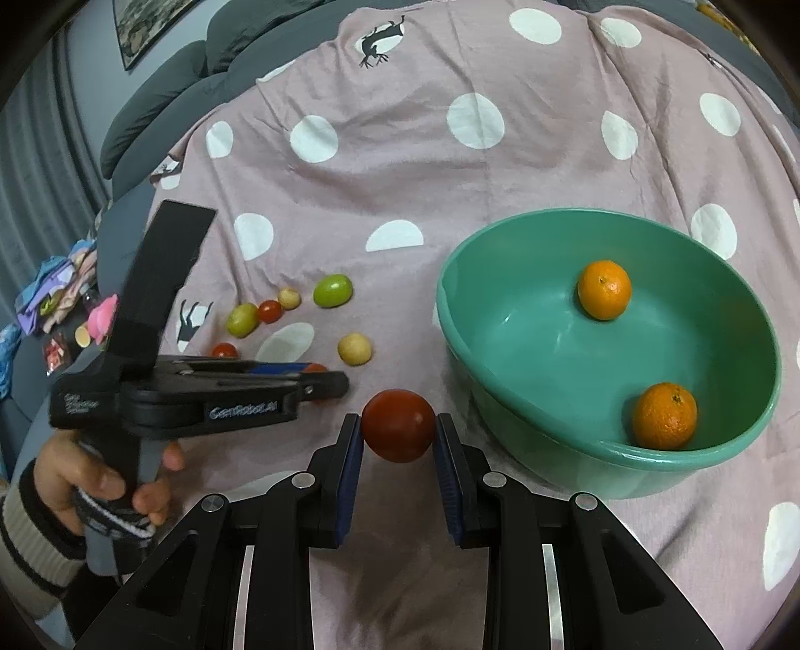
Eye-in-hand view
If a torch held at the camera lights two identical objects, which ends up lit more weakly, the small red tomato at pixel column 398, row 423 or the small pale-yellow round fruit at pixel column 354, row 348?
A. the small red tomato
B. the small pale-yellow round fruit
B
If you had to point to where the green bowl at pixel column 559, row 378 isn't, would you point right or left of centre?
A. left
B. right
A
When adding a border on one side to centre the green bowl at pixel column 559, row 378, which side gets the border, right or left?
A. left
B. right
B
